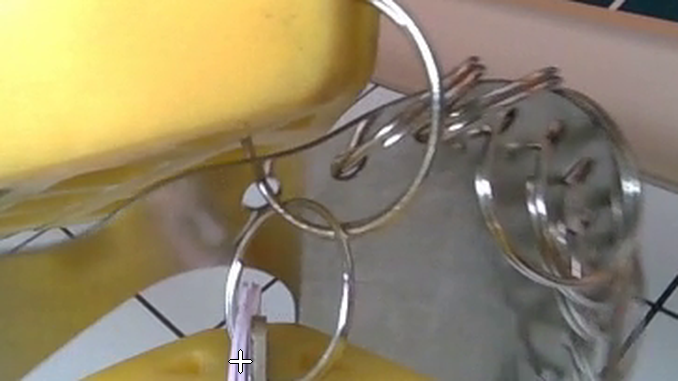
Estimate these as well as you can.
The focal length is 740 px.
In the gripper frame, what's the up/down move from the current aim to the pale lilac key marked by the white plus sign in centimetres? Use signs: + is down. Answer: -1.5
